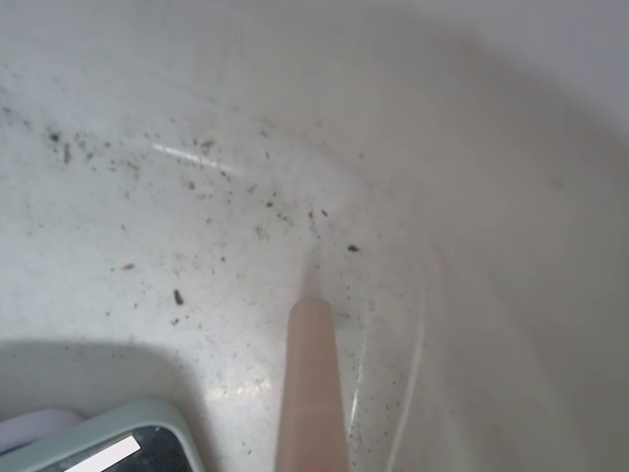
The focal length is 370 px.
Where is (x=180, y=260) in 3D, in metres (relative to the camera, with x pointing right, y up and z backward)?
(-0.038, -0.007, -0.104)

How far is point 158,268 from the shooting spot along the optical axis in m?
0.10

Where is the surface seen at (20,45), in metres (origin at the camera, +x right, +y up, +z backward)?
(-0.062, 0.037, -0.082)

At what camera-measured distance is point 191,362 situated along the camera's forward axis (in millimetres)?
116

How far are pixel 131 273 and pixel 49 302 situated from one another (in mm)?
23

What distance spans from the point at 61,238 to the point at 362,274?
3.34 inches

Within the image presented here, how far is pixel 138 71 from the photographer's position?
0.09 m

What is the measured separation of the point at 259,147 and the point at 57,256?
59 millimetres

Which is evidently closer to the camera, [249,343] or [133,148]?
[133,148]

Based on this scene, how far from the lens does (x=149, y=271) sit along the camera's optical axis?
103mm

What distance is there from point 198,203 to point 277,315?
40 mm

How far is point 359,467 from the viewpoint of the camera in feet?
0.47

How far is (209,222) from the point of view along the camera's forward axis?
103 mm

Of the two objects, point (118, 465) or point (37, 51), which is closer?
point (37, 51)

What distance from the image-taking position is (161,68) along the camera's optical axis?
0.294 ft

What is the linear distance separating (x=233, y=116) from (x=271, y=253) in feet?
0.12

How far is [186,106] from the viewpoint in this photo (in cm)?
9.4

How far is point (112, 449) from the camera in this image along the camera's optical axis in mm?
107

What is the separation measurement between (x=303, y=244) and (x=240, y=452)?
0.08 metres

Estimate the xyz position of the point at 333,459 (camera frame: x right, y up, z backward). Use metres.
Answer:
(0.004, -0.044, -0.073)

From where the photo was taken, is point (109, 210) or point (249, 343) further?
point (249, 343)
